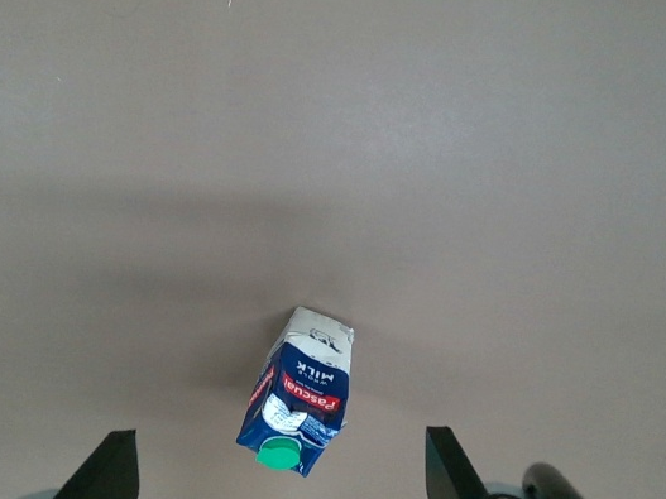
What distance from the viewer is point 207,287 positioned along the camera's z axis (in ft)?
1.863

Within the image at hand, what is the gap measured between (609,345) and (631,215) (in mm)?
154

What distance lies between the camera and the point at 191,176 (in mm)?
544

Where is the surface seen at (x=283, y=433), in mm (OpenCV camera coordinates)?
(-39, 145, 380)

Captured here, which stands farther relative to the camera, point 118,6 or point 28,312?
point 28,312

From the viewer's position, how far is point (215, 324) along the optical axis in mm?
576

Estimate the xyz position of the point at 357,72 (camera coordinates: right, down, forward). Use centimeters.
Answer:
(2.5, -18.9, 52.5)

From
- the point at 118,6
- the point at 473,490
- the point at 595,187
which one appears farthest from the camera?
the point at 595,187

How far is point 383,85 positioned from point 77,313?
1.454ft

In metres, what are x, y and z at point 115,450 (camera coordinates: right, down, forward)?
(-0.060, 0.056, 0.131)

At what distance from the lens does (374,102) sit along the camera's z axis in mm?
531

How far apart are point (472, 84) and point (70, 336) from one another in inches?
21.59

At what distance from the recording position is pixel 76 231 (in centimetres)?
55.4

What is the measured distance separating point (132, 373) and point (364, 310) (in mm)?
295

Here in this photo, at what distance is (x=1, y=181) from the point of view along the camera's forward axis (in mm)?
543

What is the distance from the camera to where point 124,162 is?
541mm

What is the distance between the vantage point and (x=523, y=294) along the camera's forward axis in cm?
57.2

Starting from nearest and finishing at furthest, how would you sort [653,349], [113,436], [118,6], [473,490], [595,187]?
[473,490] < [113,436] < [118,6] < [595,187] < [653,349]

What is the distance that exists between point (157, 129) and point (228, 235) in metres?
0.140

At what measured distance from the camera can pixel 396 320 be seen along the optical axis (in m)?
0.577

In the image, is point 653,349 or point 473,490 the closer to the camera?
point 473,490

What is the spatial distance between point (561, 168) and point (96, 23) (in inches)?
20.76

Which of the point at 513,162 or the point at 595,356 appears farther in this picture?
the point at 595,356
